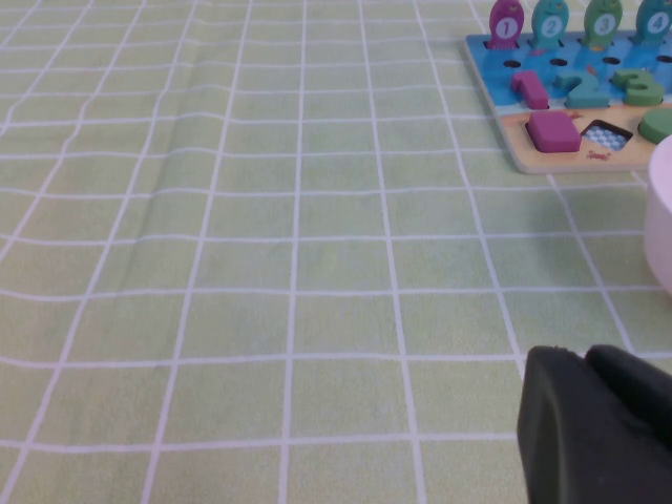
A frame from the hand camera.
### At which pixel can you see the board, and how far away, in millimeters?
(x=494, y=74), 503 millimeters

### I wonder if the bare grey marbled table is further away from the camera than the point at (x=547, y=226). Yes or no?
not visible

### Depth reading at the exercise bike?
not visible

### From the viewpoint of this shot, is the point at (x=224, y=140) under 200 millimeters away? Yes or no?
no

